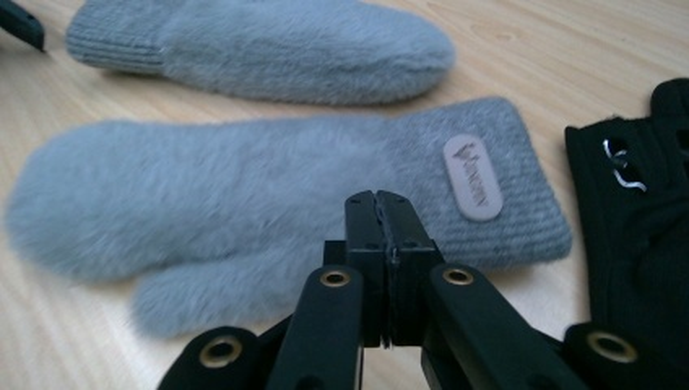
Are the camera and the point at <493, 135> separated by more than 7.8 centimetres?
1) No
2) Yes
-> 2)
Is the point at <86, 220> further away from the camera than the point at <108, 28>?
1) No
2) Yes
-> 1)
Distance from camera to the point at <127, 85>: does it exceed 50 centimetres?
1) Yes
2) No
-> 2)
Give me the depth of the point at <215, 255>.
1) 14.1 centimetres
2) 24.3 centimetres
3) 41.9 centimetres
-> 1)
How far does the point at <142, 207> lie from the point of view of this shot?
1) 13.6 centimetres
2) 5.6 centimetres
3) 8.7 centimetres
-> 1)
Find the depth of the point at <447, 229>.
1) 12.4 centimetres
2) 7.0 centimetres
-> 1)
